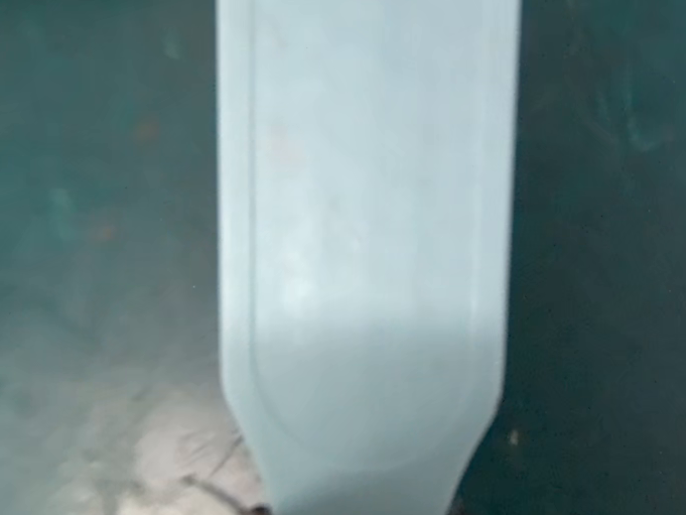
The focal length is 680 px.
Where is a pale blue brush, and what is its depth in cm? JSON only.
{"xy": [362, 100], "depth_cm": 8.0}
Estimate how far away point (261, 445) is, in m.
0.080
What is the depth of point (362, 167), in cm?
8.0
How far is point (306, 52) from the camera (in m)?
0.080
